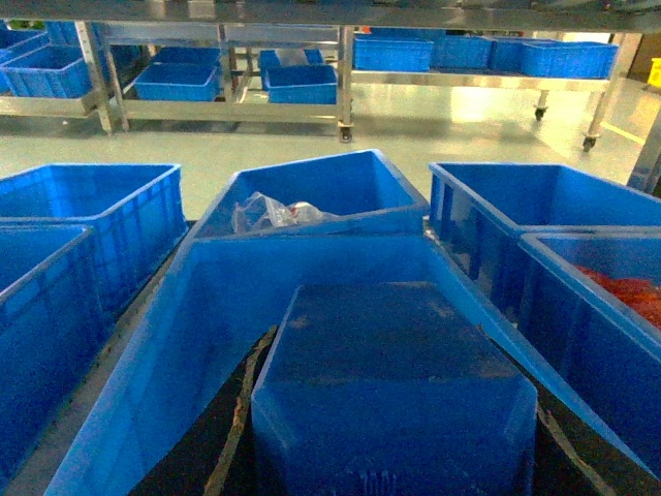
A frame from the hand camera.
Which is closer to the camera if you compare pixel (585,440) and the blue bin located at (145,362)? -> pixel (585,440)
Which of the two, pixel (439,346) or pixel (43,327), is further from the camera? -> pixel (43,327)
pixel (121,434) vs pixel (344,295), which is further away -> pixel (121,434)
Is pixel (82,347) or is pixel (259,359) the farther one from the camera? -> pixel (82,347)
